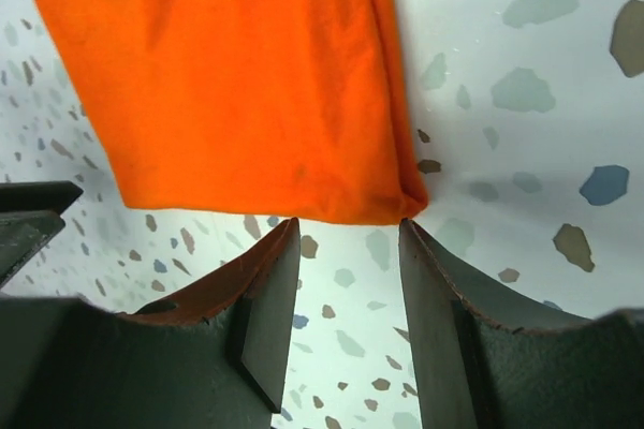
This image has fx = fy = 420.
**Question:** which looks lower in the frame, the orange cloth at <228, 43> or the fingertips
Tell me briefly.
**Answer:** In the frame, the fingertips appear lower than the orange cloth at <228, 43>.

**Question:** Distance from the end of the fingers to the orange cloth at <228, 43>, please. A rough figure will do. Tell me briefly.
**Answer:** 4in from the fingertips.

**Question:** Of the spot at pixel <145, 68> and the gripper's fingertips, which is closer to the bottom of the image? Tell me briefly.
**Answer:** The gripper's fingertips are closer to the bottom edge than the spot at pixel <145, 68>.

